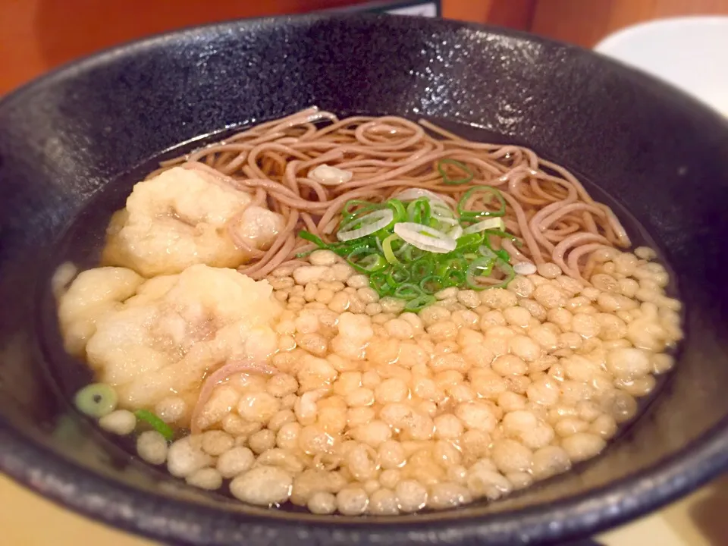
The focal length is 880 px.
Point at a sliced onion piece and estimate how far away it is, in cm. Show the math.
Position in the image: (425, 237)
Endpoints: (394, 227), (454, 248)
Span in pixels = sqrt((454 - 394)**2 + (248 - 227)**2) = 64 px
Physical span ~ 1.6 cm
Distance from the camera = focal length * physical span / span in pixels = 880 * 1.6 / 64 = 22.0 cm
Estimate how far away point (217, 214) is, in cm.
24.0
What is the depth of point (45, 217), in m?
0.235
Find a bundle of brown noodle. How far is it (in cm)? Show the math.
Position in the image: (392, 172)
Endpoints: (168, 161), (616, 218)
Span in pixels = sqrt((616 - 168)**2 + (218 - 161)**2) = 452 px
Physical span ~ 13.5 cm
Distance from the camera = focal length * physical span / span in pixels = 880 * 13.5 / 452 = 26.3 cm
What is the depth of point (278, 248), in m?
0.238
